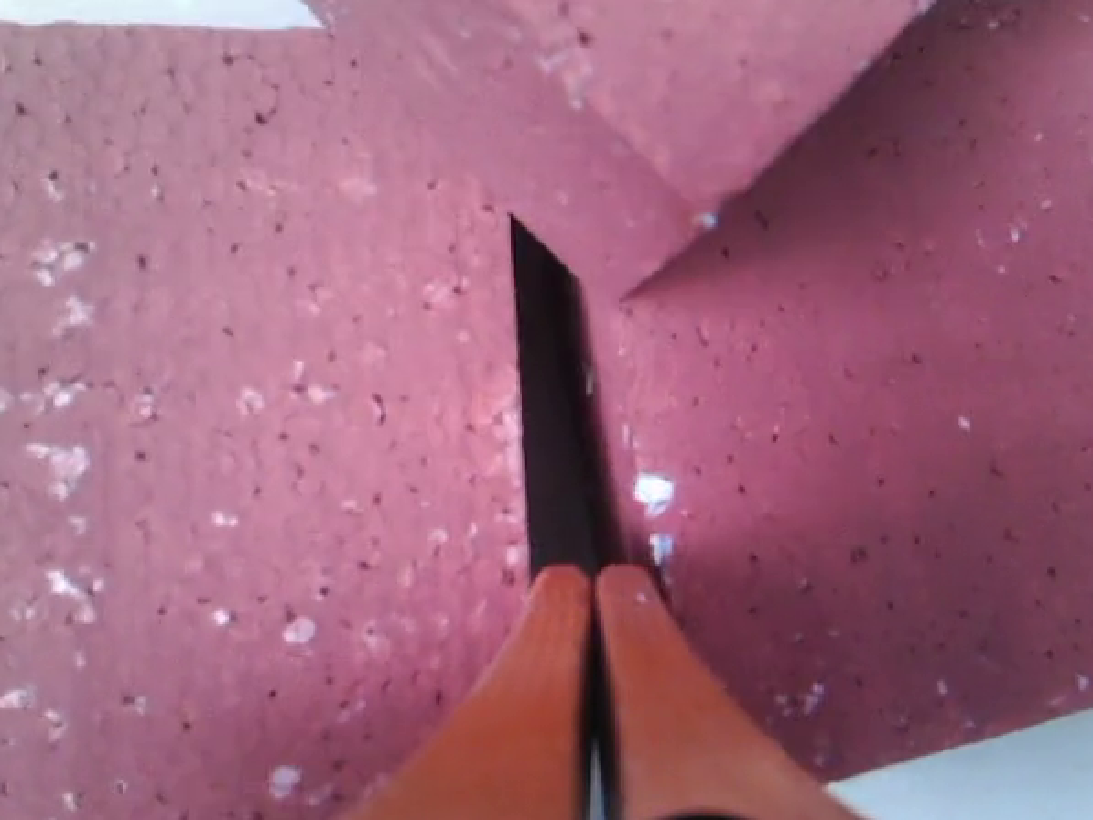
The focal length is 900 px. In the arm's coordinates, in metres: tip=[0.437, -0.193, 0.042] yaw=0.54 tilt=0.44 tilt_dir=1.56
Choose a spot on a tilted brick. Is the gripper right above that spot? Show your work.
Tilted brick: at (698, 75)
Going straight down, the gripper lands at: (591, 635)
Offset right in the image ≈ -0.001 m
Offset up in the image ≈ 0.061 m
Image right, in the arm's axes = (cos(yaw), sin(yaw)) = (cos(0.54), sin(0.54)) = (0.858, 0.514)
Image up, in the arm's axes = (-sin(yaw), cos(yaw)) = (-0.514, 0.858)
Move = offset right × image right + offset up × image up = -0.001 × (0.858, 0.514) + 0.061 × (-0.514, 0.858) = (-0.032, 0.052) m
Target = tip + move = (0.437, -0.193) + (-0.032, 0.052) = (0.405, -0.141) m
Length of the move = √((-0.032)² + 0.052²) = 0.061 m
Lined up (within 0.02 m)? 0.061 ≥ 0.02, so no
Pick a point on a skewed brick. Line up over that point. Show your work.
Skewed brick: at (238, 456)
Going straight down, the gripper lands at: (591, 635)
Offset right in the image ≈ -0.045 m
Offset up in the image ≈ 0.024 m
Image right, in the arm's axes = (cos(yaw), sin(yaw)) = (cos(0.54), sin(0.54)) = (0.858, 0.514)
Image up, in the arm's axes = (-sin(yaw), cos(yaw)) = (-0.514, 0.858)
Move = offset right × image right + offset up × image up = -0.045 × (0.858, 0.514) + 0.024 × (-0.514, 0.858) = (-0.051, -0.003) m
Target = tip + move = (0.437, -0.193) + (-0.051, -0.003) = (0.386, -0.196) m
Length of the move = √((-0.051)² + (-0.003)²) = 0.051 m
Lined up to begin with (within 0.02 m)? 0.051 ≥ 0.02, so no
